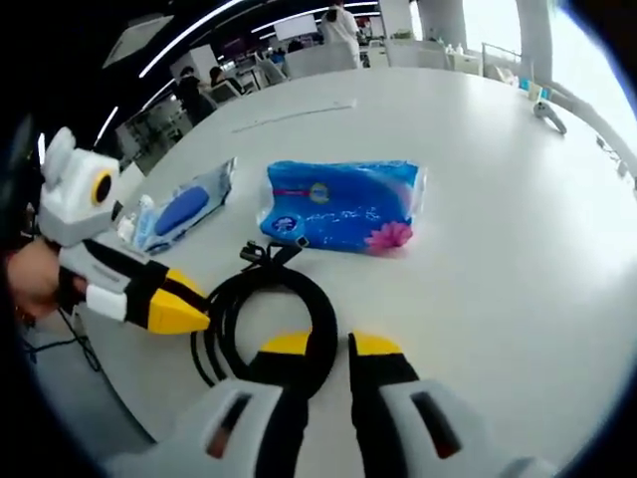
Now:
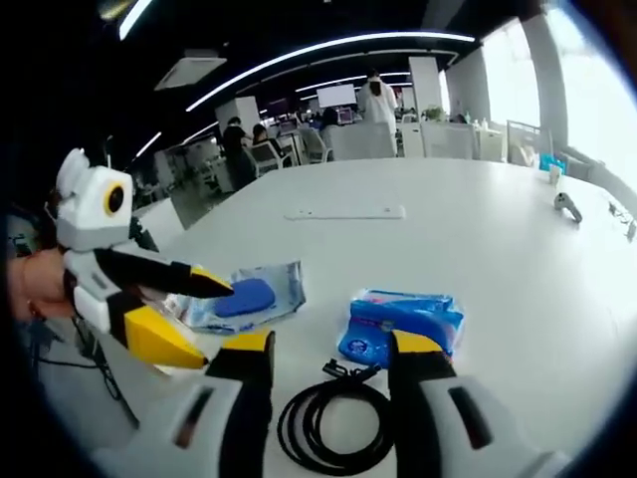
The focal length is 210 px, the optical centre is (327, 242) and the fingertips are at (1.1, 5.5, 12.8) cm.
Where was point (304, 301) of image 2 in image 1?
[230, 189]
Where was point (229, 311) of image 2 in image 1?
[167, 226]
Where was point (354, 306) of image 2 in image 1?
[274, 171]
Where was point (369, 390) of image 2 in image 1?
[294, 276]
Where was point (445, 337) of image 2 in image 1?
[398, 201]
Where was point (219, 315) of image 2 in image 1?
[159, 234]
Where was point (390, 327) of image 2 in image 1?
[322, 193]
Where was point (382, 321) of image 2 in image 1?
[312, 186]
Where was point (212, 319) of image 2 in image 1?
[153, 239]
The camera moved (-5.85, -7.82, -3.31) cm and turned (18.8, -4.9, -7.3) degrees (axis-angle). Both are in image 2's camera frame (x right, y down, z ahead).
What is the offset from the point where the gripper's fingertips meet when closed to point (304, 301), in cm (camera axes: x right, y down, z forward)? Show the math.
Match in image 1: (230, 189)
Lens distortion: too large to triangulate
Depth ≈ 27.0 cm
Right of the camera ≈ -3.1 cm
Down from the camera ≈ 7.9 cm
From the fingertips = (right, down, depth) − fingertips = (-3.1, 7.9, 27.0) − (1.1, 5.5, 12.8) = (-4.2, 2.4, 14.2) cm
Between the fingers? no
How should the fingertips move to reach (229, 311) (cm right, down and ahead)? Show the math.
Match in image 1: (167, 226)
Lens distortion: too large to triangulate
Depth ≈ 29.0 cm
Right of the camera ≈ -15.4 cm
Down from the camera ≈ 10.8 cm
From the fingertips = (right, down, depth) − fingertips = (-15.4, 10.8, 29.0) − (1.1, 5.5, 12.8) = (-16.5, 5.3, 16.2) cm
Between the fingers? no
